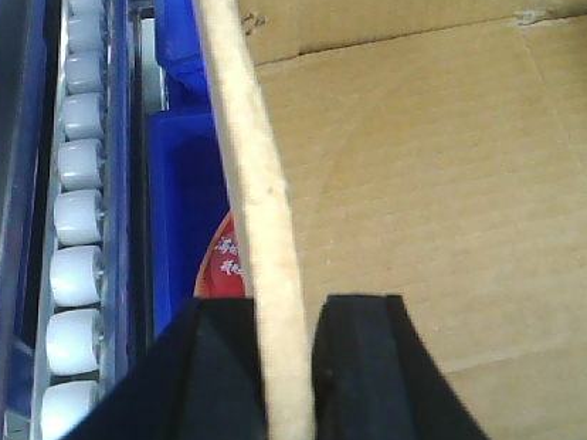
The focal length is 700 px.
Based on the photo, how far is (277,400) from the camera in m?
0.09

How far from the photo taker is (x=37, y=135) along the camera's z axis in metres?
0.40

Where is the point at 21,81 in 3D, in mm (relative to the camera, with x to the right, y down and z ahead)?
(-168, -85, 426)

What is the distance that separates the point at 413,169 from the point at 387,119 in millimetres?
29

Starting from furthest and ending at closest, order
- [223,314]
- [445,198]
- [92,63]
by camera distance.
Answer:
[92,63], [445,198], [223,314]

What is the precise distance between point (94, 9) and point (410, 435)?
1.565 ft

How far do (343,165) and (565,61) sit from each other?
11.7 cm

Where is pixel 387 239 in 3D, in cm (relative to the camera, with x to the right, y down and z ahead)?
(4.1, 0.8, 30.8)

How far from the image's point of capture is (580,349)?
11.42 inches

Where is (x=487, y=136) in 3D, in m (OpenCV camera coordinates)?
(0.088, -0.038, 0.317)

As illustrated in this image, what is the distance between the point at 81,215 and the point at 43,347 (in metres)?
0.08

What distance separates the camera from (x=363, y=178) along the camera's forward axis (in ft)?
1.05

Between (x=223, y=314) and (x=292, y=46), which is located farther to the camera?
(x=292, y=46)

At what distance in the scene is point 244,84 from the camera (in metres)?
0.12

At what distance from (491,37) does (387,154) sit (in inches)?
3.18

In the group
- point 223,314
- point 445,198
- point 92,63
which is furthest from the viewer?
point 92,63

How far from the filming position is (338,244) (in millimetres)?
315

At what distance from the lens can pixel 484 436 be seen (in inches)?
3.33

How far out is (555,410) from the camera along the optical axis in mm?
288

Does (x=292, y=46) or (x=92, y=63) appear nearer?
(x=292, y=46)

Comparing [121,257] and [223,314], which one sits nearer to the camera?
[223,314]

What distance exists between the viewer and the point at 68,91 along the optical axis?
0.45 meters

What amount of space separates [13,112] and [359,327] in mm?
369
